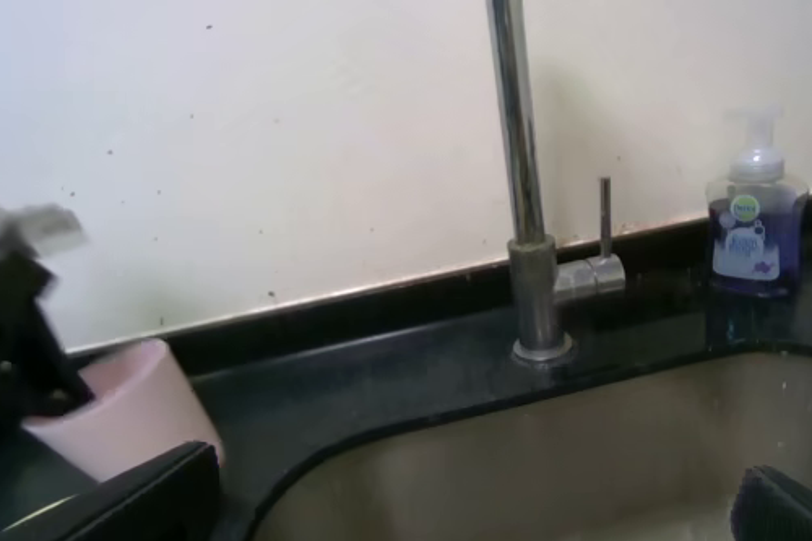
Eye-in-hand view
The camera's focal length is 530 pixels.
Operator: How far in front of the tool tip does the chrome tap seen at (518, 194) sit along the approach axis, ignoring sideways offset, in centimeters? Leave out the unit.
Robot: 32.3
Operator: how far is the chrome tap seen at (518, 194) off the gripper centerline, left or right, in centimeters? Leave out the unit. Positive means left.
Robot: -2.5
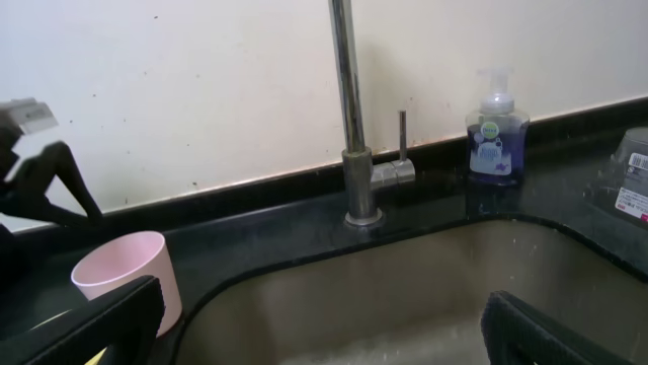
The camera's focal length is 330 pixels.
Operator: How far in front of the tool tip does the faucet seen at (348, 121) sit along the approach axis, ignoring sideways offset, in centimeters? Leave out the unit.
Robot: 32.3
Operator: how far is the faucet seen at (348, 121) off the gripper centerline, left or right, in centimeters? Leave out the unit. Positive means left.
Robot: -2.5
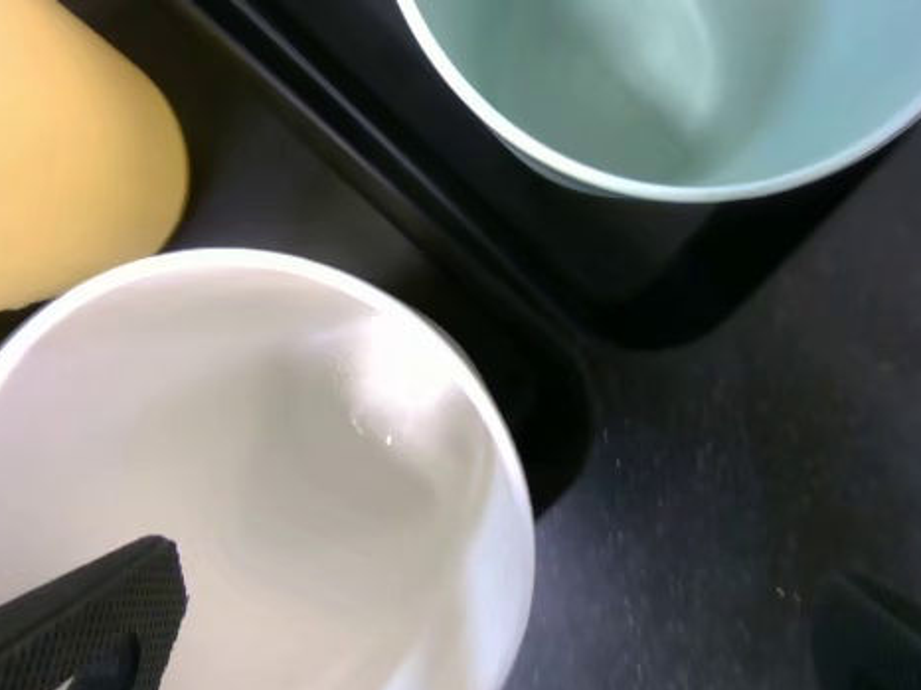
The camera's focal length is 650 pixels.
Operator: How far in front of the tool tip does the white plastic cup seen at (222, 455) sit along the approach axis, ignoring sideways offset, in centimeters? Leave out the unit.
Robot: 4.3
Operator: how far is the white plastic cup seen at (222, 455) off the gripper centerline, left or right, in centimeters? Leave out the unit. Count left as positive.
Robot: 6.0
